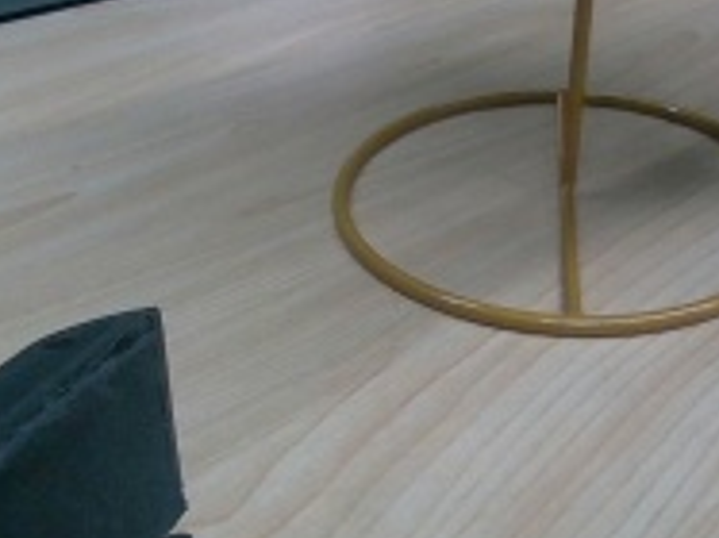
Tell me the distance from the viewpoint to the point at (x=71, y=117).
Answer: ~36.7 cm.
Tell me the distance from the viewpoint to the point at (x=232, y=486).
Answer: ~19.3 cm.
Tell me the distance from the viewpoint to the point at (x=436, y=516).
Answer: ~17.8 cm.
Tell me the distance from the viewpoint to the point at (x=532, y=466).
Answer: ~18.7 cm.
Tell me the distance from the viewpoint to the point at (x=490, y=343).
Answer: ~22.4 cm.
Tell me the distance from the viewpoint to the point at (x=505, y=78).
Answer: ~37.4 cm.
